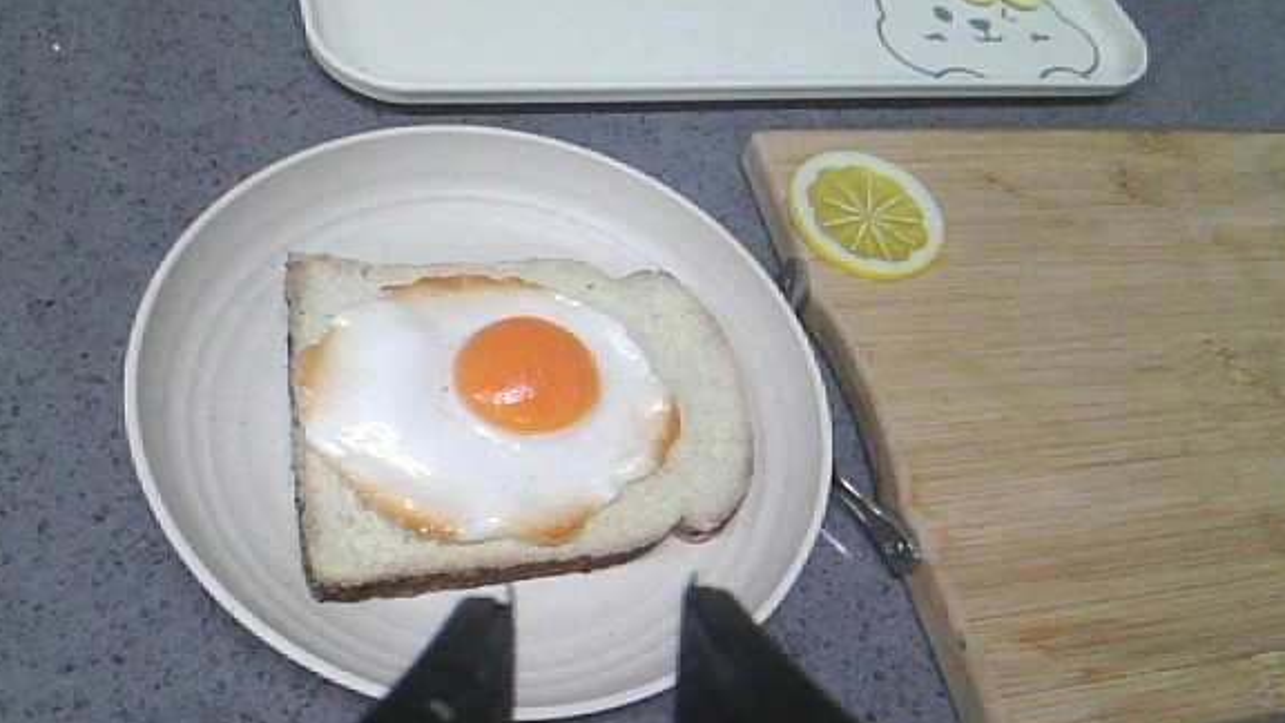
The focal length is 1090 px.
(1) How wide must the gripper open to fit around the open sandwich seen at [514, 420]? In cm, please. Just the number.
Solution: 13.3
(2) How far is the open sandwich seen at [514, 420] from where the picture was taken? In cm, please. Just the number.
Solution: 30.3
